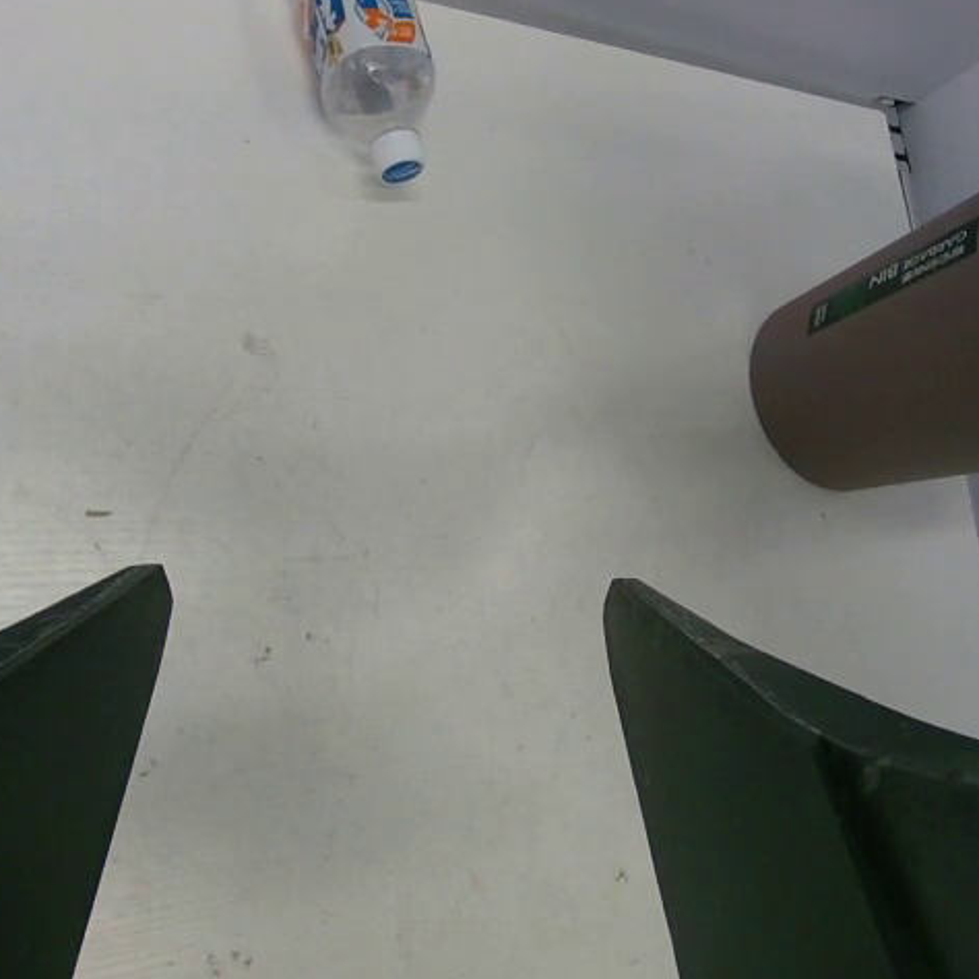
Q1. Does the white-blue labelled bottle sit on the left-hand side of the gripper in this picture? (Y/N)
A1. Y

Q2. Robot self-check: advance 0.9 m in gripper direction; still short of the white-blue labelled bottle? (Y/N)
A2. N

